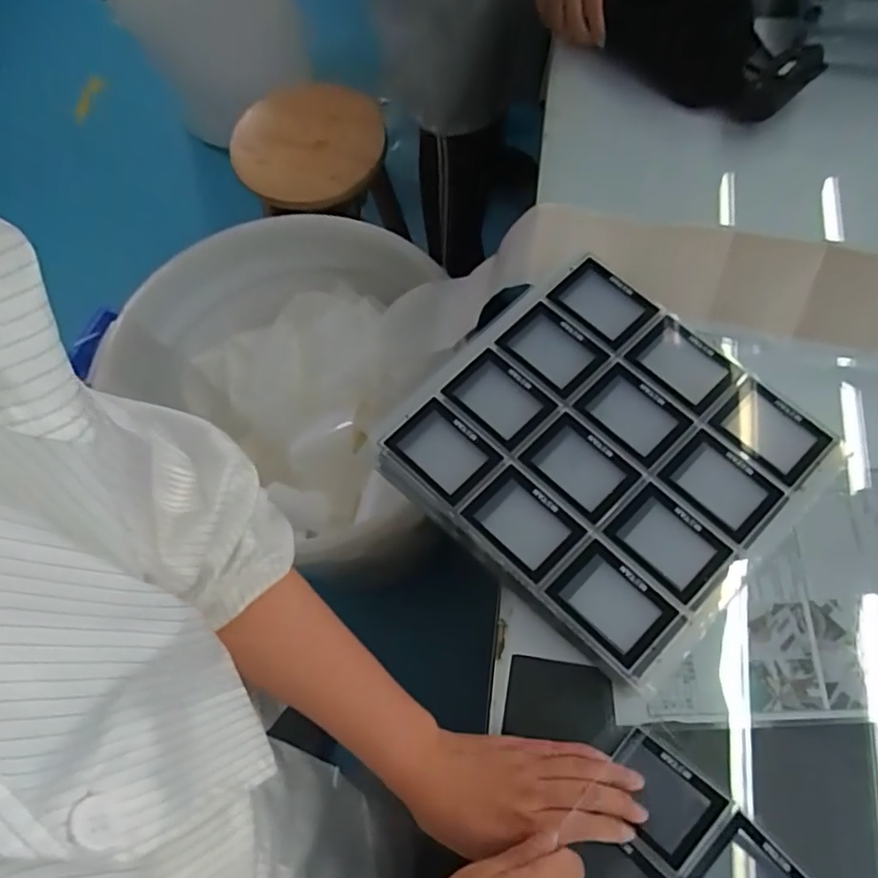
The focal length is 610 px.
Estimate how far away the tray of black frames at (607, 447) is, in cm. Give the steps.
Edges: (477, 332), (754, 565)
Actual size: about 30.7 cm
Size in the image = sqrt((754 - 477)^2 + (565 - 332)^2) = 362 px
Depth = focal length * actual size / size in the image = 610 * 30.7 / 362 = 51.7 cm
